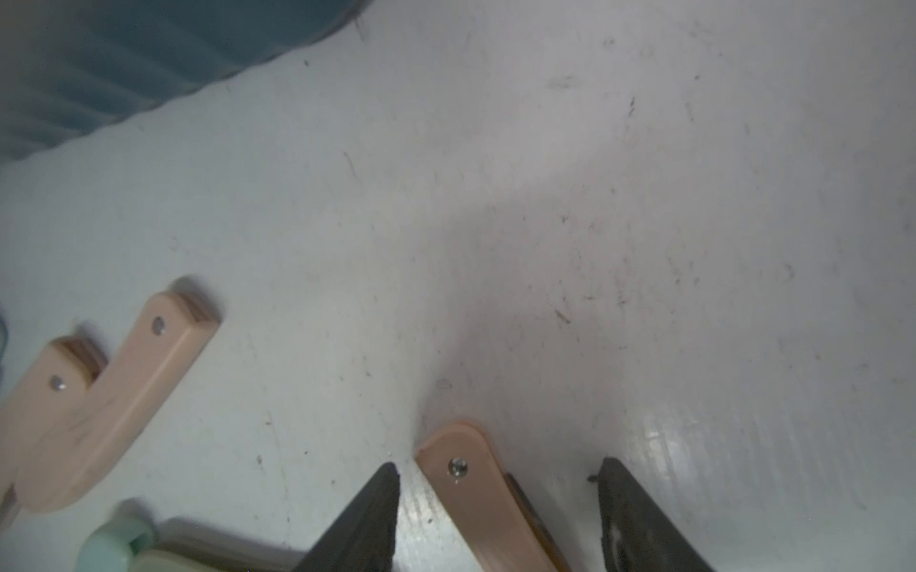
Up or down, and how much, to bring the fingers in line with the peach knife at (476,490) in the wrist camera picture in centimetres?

Down by 0.1cm.

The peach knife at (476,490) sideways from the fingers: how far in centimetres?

Left by 0.3cm.

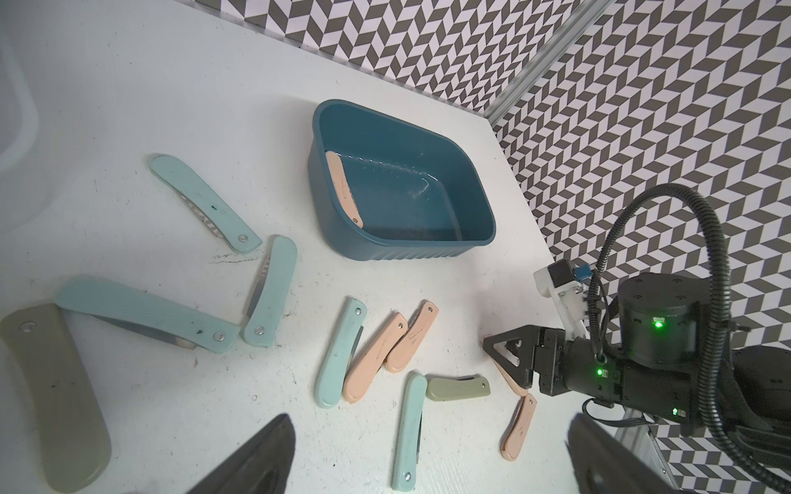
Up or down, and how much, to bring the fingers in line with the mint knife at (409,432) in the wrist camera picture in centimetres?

Down by 17.7cm.

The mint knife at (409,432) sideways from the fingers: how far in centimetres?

Left by 1.0cm.

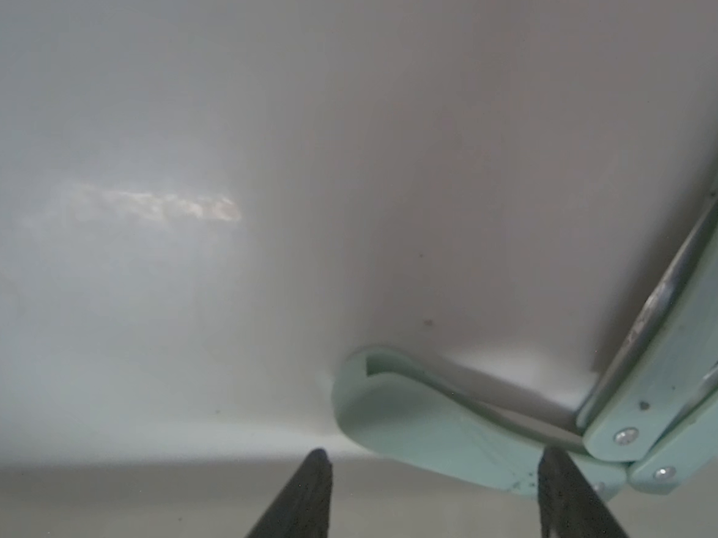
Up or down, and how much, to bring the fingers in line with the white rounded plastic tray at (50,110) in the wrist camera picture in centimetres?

Up by 7.6cm.

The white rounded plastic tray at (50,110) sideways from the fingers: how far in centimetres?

Left by 5.5cm.

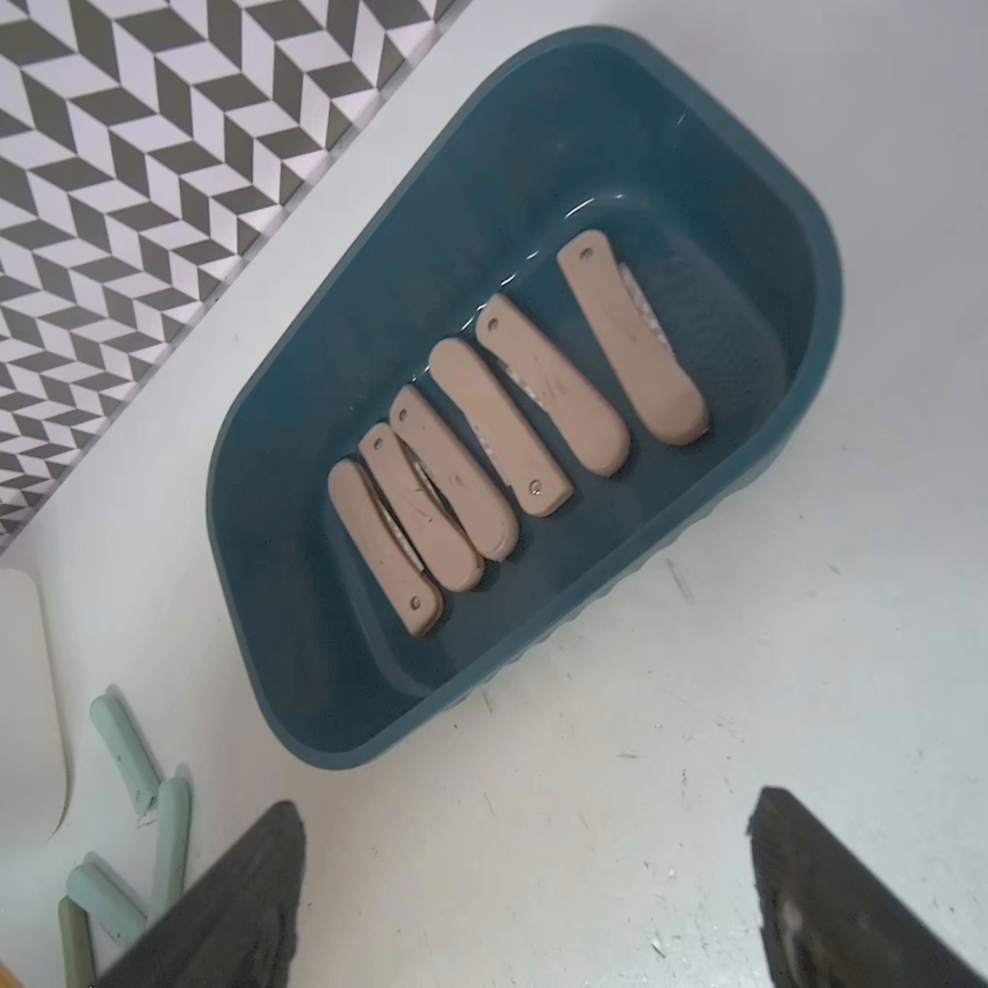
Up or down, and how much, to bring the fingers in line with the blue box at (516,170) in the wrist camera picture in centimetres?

Up by 10.2cm.

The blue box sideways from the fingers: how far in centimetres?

Right by 1.3cm.

